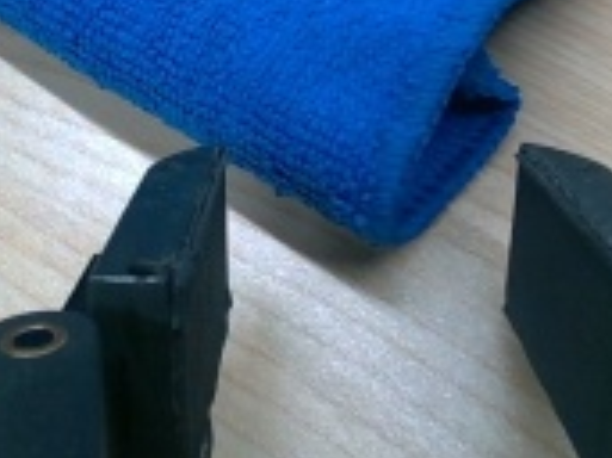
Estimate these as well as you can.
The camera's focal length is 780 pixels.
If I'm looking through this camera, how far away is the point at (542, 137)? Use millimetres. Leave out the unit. 127
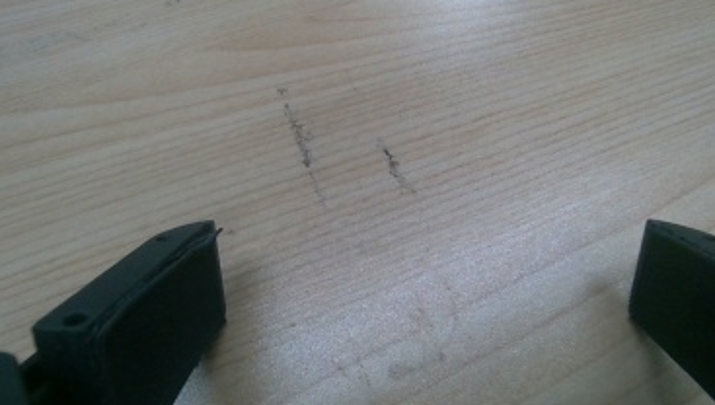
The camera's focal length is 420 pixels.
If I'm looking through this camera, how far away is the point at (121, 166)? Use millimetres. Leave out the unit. 120
